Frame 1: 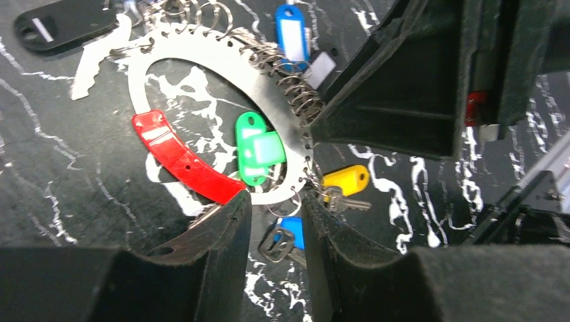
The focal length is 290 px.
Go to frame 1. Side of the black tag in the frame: left.
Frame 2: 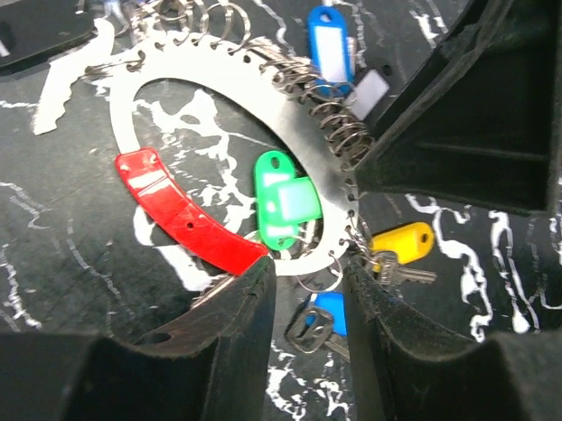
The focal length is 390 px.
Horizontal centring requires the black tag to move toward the right.
